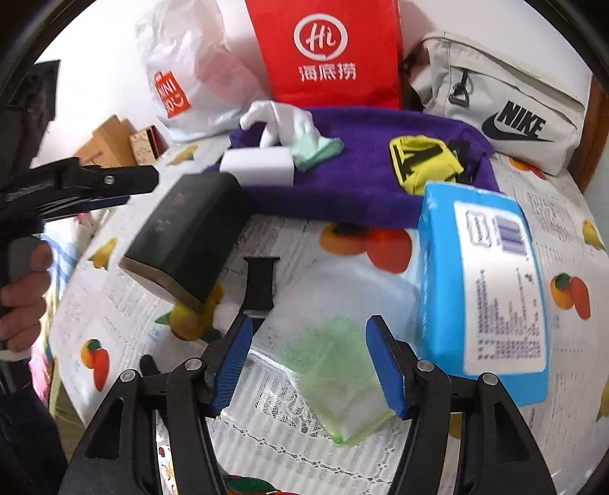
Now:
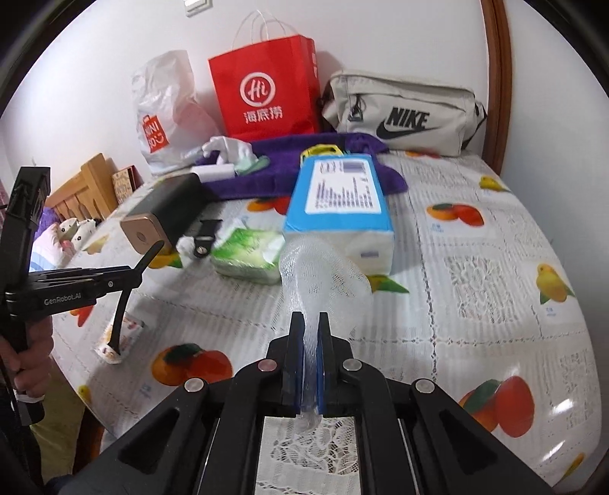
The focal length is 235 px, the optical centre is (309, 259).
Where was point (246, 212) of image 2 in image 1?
[320, 249]
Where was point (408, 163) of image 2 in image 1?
[518, 183]
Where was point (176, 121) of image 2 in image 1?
[200, 78]
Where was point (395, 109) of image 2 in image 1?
[510, 104]
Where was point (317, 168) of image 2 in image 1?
[463, 228]
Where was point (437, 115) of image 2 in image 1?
[552, 126]
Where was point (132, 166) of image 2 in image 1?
[152, 127]
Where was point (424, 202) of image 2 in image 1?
[545, 267]
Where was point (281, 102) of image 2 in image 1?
[355, 58]
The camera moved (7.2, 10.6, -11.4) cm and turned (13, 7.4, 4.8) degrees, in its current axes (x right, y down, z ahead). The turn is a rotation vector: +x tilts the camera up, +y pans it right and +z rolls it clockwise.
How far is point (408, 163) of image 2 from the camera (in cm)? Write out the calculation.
Match in image 1: (518, 183)
Lens distortion: too large to triangulate
Depth ≈ 39.3 cm
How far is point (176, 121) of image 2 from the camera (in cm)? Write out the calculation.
Match in image 1: (200, 78)
Lens distortion: too large to triangulate
Depth ≈ 41.4 cm
